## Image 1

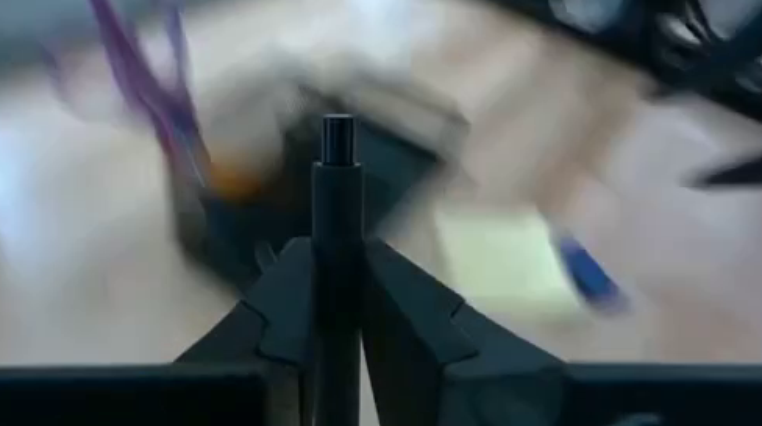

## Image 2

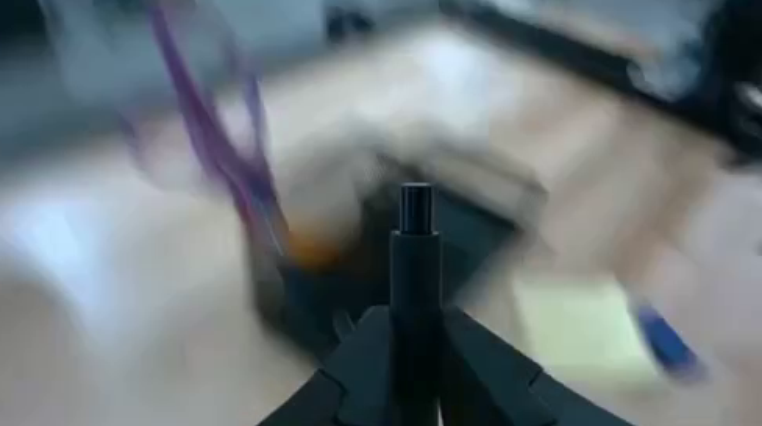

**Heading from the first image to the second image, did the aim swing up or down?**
up

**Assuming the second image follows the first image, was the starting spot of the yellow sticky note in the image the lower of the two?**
no

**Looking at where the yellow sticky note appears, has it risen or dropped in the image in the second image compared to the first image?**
dropped

